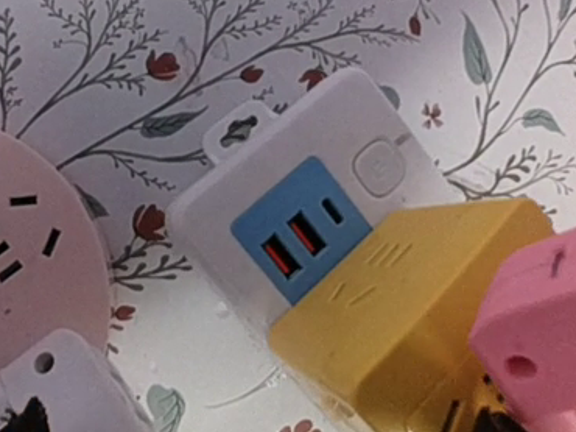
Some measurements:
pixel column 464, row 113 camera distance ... 20.7 centimetres
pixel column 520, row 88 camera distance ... 21.8 centimetres
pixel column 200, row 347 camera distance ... 17.2 centimetres
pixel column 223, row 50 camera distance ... 17.8 centimetres
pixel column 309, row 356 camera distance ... 11.5 centimetres
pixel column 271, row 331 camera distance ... 14.5 centimetres
